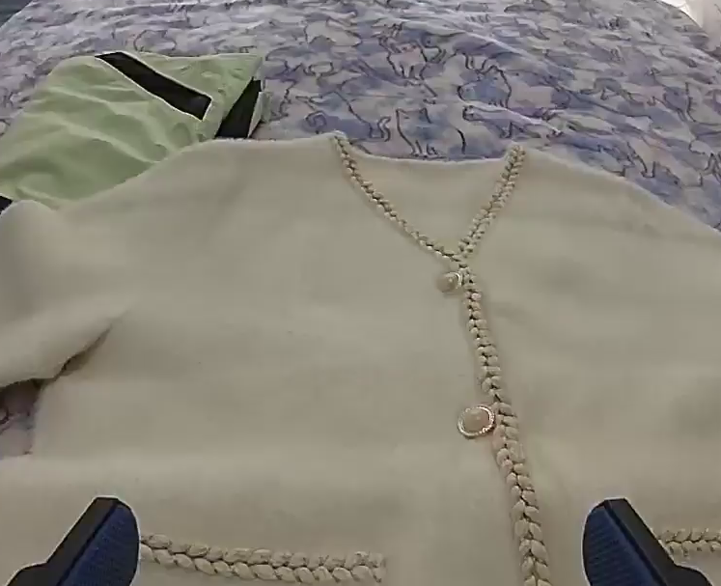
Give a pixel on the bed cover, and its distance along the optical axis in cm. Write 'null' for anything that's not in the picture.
(x=455, y=58), 75.8 cm
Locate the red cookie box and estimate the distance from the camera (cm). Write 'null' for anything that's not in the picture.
null
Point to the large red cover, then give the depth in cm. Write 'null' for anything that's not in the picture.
null
